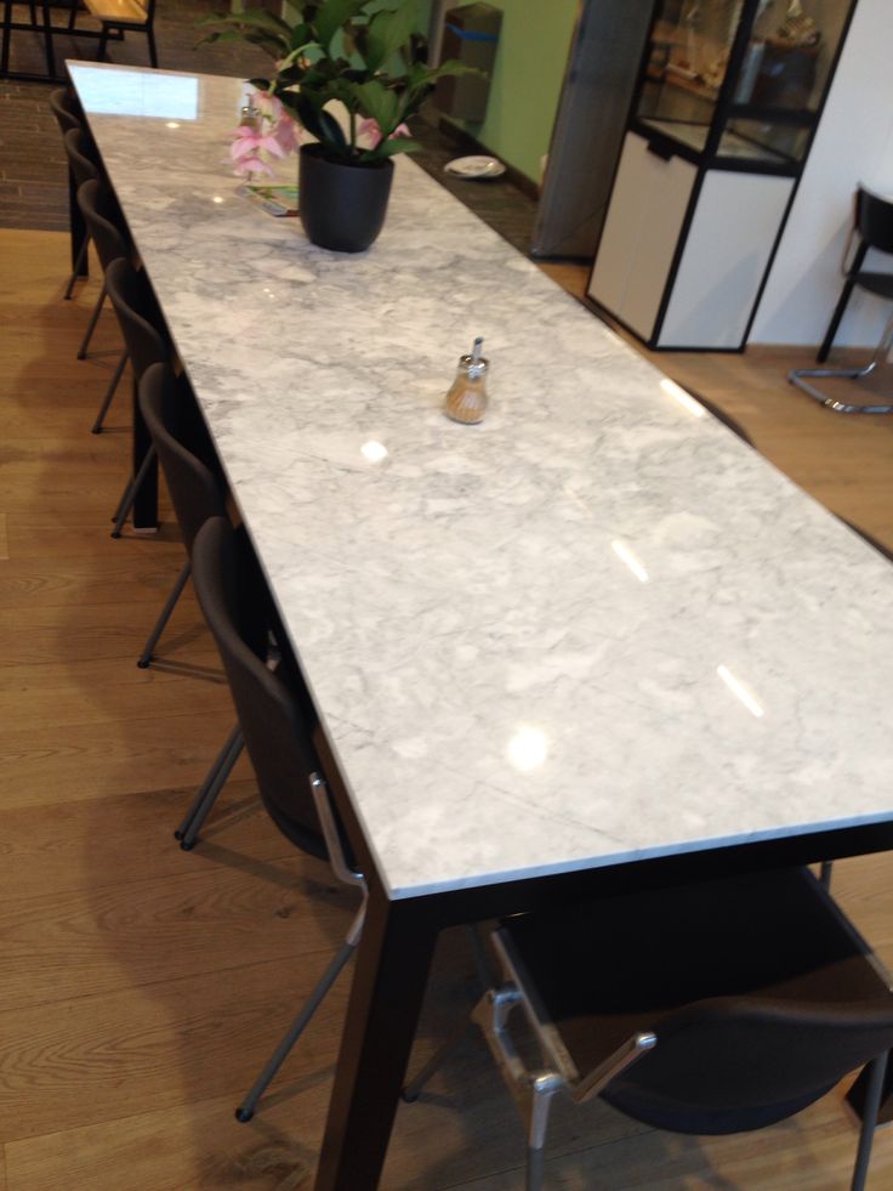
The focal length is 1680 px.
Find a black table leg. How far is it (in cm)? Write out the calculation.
Location: (376, 1042)
Edge pixels: (345, 1190), (405, 901)
Apparent size = √((405 − 345)² + (1190 − 901)²) = 295 px
Actual size ≈ 34.2 cm
Depth = focal length × actual size / apparent size = 1680 × 34.2 / 295 = 194.8 cm
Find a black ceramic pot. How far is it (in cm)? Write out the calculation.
Location: (341, 199)
Edge pixels: (303, 145), (371, 242)
Apparent size = √((371 − 303)² + (242 − 145)²) = 118 px
Actual size ≈ 21.9 cm
Depth = focal length × actual size / apparent size = 1680 × 21.9 / 118 = 311.8 cm
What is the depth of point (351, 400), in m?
2.60
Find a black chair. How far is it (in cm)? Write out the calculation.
Location: (274, 736)
Edge pixels: (221, 517), (250, 1115)
Apparent size = √((250 − 221)² + (1115 − 517)²) = 599 px
Actual size ≈ 76.6 cm
Depth = focal length × actual size / apparent size = 1680 × 76.6 / 599 = 214.8 cm
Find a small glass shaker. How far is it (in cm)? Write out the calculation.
Location: (468, 389)
Edge pixels: (462, 421), (478, 339)
Apparent size = √((478 − 462)² + (421 − 339)²) = 84 px
Actual size ≈ 12.9 cm
Depth = focal length × actual size / apparent size = 1680 × 12.9 / 84 = 258.0 cm
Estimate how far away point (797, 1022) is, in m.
1.77
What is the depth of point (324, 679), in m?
2.00
